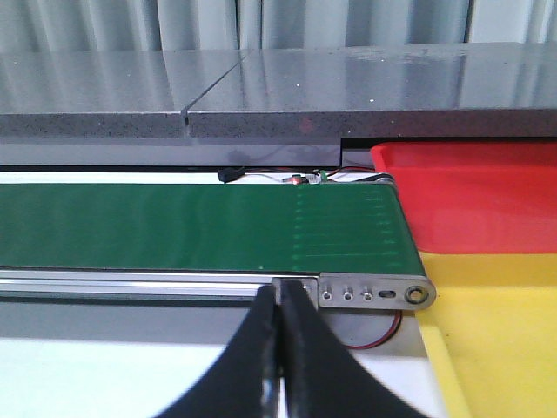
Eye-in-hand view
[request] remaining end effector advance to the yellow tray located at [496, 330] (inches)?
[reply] Approximately 7.4 inches.
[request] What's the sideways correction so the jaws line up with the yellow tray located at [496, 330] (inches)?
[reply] 6.7 inches to the right.
